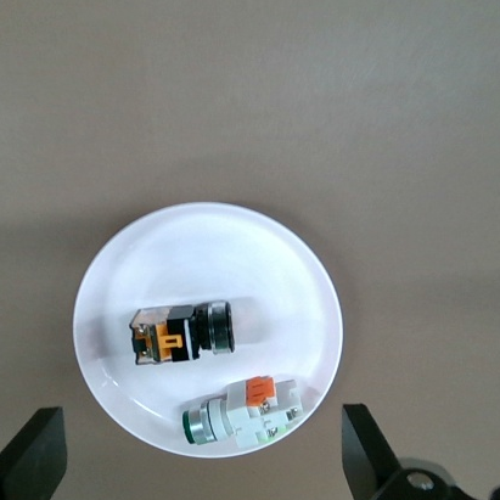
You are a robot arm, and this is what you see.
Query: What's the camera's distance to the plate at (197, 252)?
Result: 32.6 centimeters
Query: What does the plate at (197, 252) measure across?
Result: 18.3 centimeters
